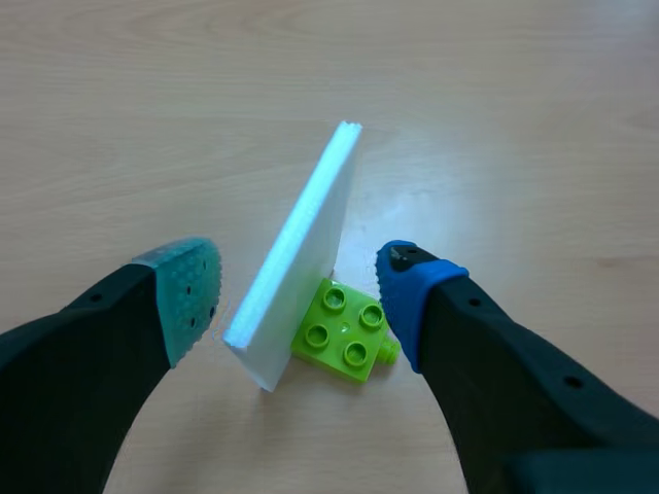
Prompt: How do pixel [494, 291] and the white card located at [299, 242] compare, which is closer to the camera?
Response: white card located at [299, 242]

Prompt: How much distance separates the camera from pixel [27, 361], in centimetres? Digits only.
Response: 7

Prompt: How far into the scene is the small green brick located at [340, 331], counting from the camera, in centimetres? Digits only.
Response: 16

Prompt: Which sits in front relative to the camera, pixel [205, 219] or pixel [442, 417]?
Response: pixel [442, 417]

